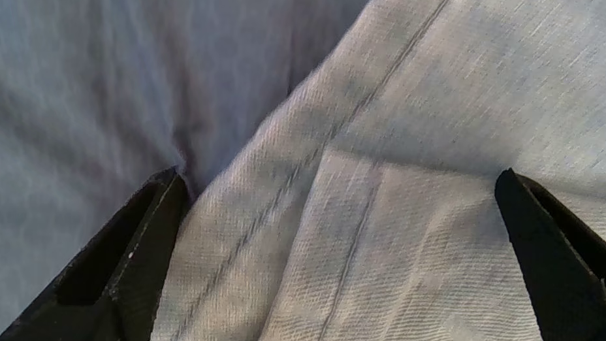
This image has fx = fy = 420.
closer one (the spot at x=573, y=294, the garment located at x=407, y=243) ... spot at x=573, y=294
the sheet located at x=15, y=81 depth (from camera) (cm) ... 10.2
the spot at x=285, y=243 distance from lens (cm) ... 11.9
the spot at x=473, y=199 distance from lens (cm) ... 12.4
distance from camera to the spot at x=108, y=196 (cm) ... 11.0
